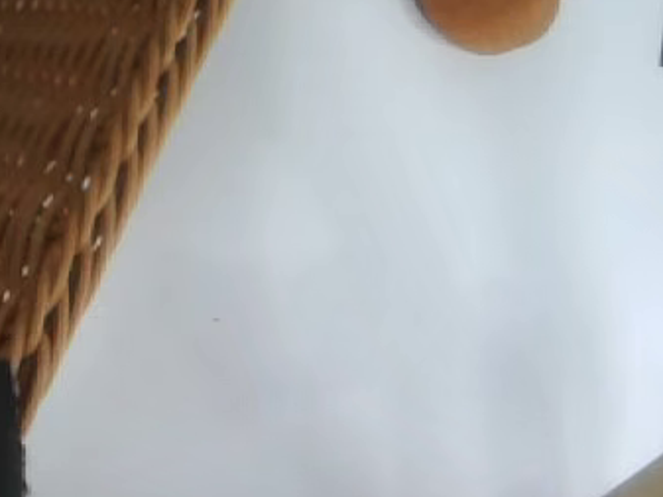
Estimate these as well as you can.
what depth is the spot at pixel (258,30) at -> 15.0 in
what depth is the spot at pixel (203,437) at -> 15.0 in
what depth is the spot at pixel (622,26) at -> 22.0 in
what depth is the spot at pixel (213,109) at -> 14.5 in
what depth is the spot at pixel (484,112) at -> 18.9 in
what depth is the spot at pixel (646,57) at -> 22.8 in
